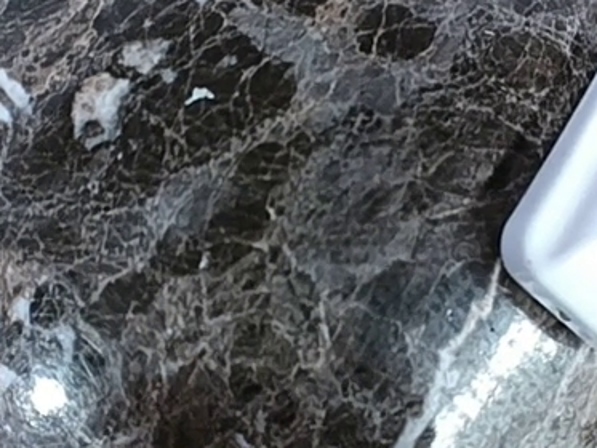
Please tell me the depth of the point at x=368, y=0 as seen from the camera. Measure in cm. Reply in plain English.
The distance between the lens and the point at x=368, y=0 is 12.2 cm.
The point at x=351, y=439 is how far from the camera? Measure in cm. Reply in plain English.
Along the camera's viewing axis, the point at x=351, y=439 is 11.6 cm out.
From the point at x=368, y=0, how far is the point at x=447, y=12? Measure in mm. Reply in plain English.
The direct distance between the point at x=368, y=0 and the point at x=447, y=12 works out to 20 mm.
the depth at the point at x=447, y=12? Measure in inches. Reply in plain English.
From the viewpoint of this photo, the point at x=447, y=12 is 4.9 in away.
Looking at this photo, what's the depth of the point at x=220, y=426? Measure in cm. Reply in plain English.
The camera sees the point at x=220, y=426 at a depth of 11.2 cm.
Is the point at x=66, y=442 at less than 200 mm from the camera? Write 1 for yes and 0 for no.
1
